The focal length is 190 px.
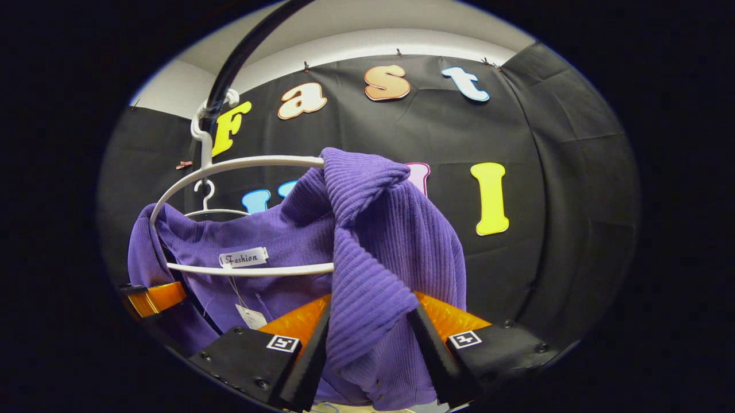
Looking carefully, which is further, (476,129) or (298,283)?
(476,129)

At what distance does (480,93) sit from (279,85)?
3.242 ft

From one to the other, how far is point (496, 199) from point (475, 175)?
0.130 m

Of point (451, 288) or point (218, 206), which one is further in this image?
point (218, 206)

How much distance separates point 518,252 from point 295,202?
30.88 inches

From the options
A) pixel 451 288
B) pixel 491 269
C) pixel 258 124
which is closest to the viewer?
pixel 451 288

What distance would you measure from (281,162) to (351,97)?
0.709m

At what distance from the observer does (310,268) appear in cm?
11.9

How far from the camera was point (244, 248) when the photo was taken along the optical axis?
0.129 meters

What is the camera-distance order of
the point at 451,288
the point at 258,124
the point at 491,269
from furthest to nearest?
the point at 258,124
the point at 491,269
the point at 451,288

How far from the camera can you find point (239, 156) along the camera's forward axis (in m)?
0.642

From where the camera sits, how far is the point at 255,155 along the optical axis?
0.641 m

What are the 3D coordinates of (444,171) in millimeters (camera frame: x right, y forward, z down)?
(253, 568, -151)

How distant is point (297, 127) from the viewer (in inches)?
24.99

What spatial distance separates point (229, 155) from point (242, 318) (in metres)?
0.859

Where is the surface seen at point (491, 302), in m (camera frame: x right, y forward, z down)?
(0.507, 0.540, 0.431)

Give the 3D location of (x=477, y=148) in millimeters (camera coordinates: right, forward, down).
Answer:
(401, 554, -262)

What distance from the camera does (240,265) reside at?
0.399ft

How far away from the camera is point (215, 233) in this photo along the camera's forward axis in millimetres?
132

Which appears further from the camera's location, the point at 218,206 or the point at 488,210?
the point at 218,206

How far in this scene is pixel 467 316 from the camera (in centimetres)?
8.2

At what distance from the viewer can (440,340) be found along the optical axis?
0.063 m

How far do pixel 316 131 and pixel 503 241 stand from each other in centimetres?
86.0
